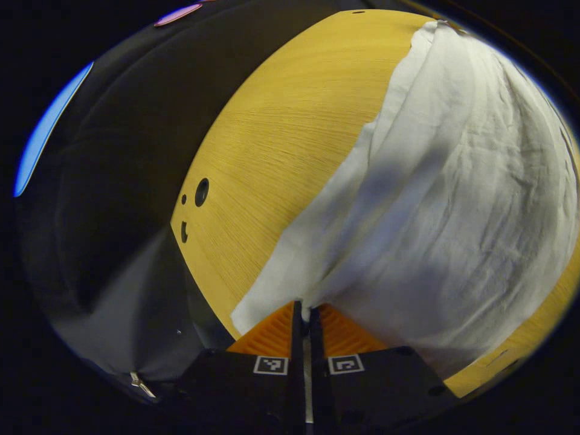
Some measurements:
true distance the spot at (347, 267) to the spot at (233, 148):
0.271 m
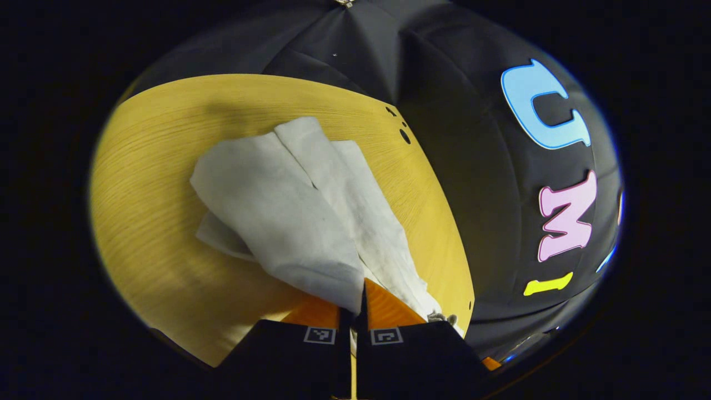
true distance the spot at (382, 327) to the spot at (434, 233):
0.376 m
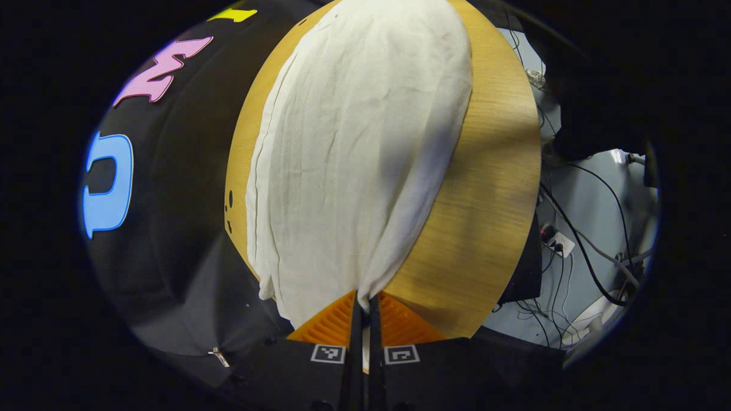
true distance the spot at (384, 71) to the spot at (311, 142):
0.105 m
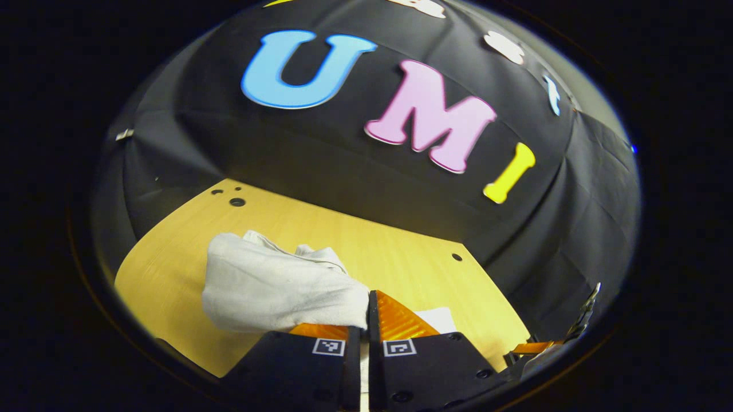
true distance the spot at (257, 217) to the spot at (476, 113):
0.750 m
